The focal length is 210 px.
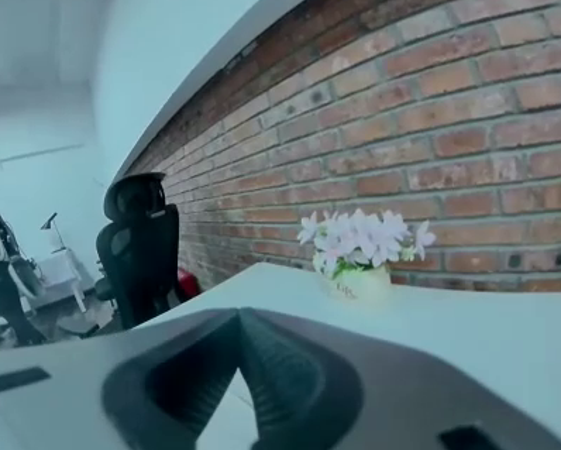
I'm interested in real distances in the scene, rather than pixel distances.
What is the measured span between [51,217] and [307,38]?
3.274m

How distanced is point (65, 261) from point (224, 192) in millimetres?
2500

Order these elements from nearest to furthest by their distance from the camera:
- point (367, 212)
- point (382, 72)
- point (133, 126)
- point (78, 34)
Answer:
point (382, 72) → point (367, 212) → point (133, 126) → point (78, 34)

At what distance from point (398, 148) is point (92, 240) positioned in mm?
3428

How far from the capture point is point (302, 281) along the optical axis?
57.5cm

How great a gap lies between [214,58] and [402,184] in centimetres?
62.3

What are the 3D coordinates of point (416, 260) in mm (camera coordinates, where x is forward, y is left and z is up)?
(467, -315, -84)

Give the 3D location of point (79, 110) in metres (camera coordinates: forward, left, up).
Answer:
(1.949, 2.873, 1.642)

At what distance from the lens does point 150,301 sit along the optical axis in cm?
77.1

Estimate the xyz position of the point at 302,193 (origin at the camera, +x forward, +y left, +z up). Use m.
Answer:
(0.616, -0.065, 0.089)

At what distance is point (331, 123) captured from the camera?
492mm

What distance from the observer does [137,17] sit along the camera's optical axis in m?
0.640

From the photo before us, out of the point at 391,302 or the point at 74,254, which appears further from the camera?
the point at 74,254

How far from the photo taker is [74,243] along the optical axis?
2.070 m

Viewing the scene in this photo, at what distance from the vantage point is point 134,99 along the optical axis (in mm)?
896

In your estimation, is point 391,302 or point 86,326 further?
point 86,326

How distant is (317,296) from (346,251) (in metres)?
0.179

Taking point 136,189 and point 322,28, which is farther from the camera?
point 136,189

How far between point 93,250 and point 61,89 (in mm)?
2517

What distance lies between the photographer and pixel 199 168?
0.922m

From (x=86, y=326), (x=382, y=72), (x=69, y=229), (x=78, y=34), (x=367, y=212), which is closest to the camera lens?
(x=382, y=72)

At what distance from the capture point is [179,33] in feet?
1.650

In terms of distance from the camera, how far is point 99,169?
2.287m
